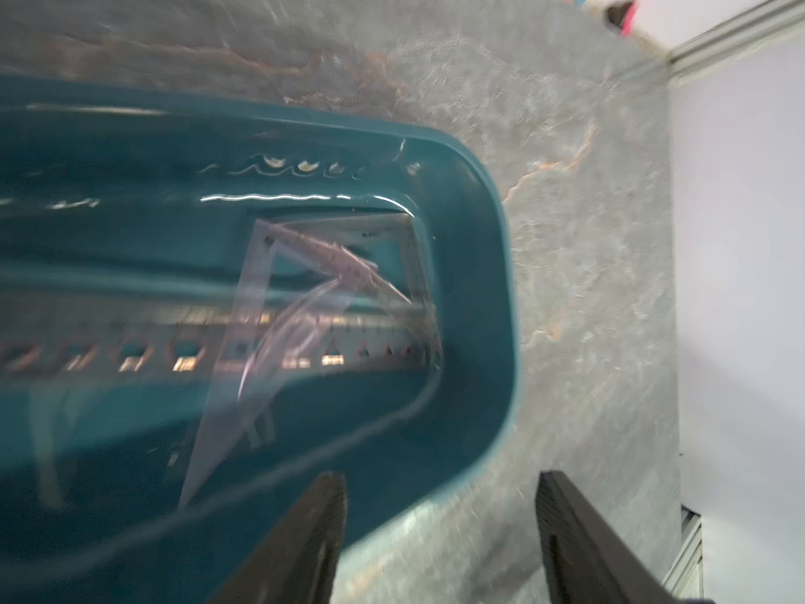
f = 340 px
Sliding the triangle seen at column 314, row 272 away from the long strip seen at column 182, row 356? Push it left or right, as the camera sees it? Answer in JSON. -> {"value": "right"}
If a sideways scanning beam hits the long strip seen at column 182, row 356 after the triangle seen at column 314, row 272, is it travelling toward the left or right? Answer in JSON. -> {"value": "left"}
